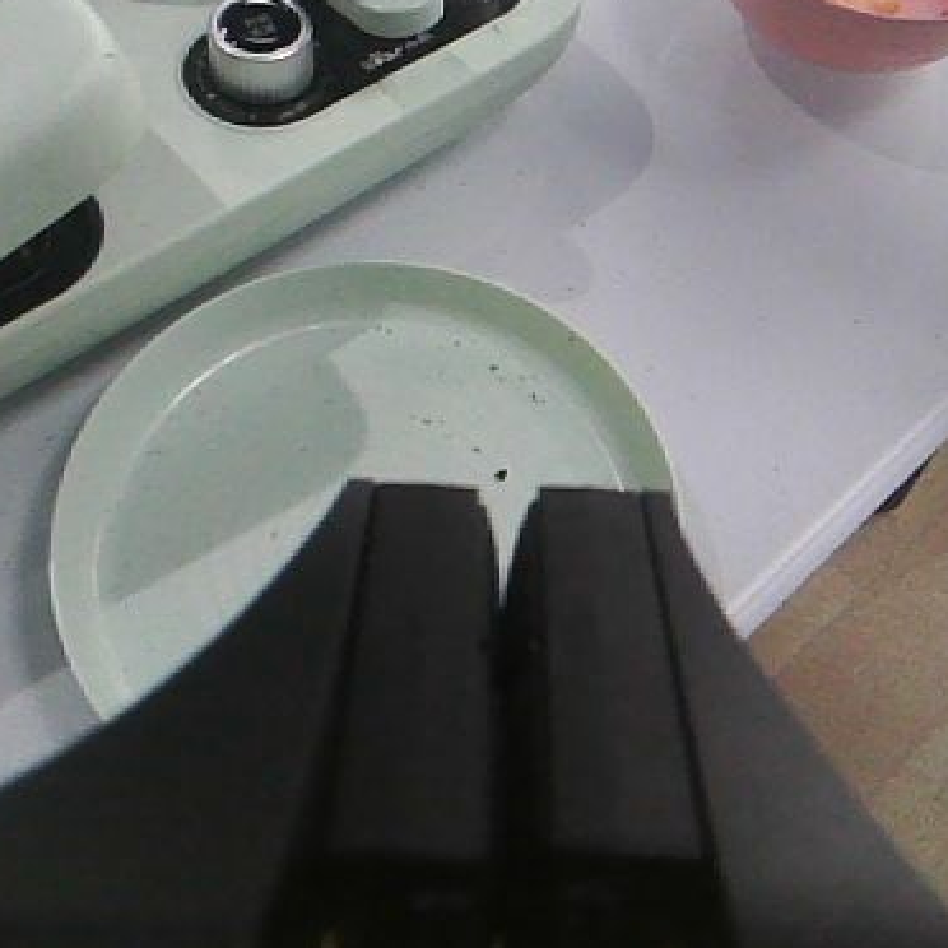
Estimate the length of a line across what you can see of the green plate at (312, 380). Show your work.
Real size ≈ 17.6 cm
Opposite edges: (53, 548), (584, 340)
Apparent size = sqrt((584 - 53)^2 + (548 - 340)^2) = 570 px
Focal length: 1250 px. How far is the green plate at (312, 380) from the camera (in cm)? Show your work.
Depth = focal length * real size / apparent size = 1250 * 17.6 / 570 = 38.6 cm
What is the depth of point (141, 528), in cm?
37.8
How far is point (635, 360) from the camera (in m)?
0.44
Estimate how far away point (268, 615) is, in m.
0.09
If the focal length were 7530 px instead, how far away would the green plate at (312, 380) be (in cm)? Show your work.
Depth = focal length * real size / apparent size = 7530 * 17.6 / 570 = 232.5 cm
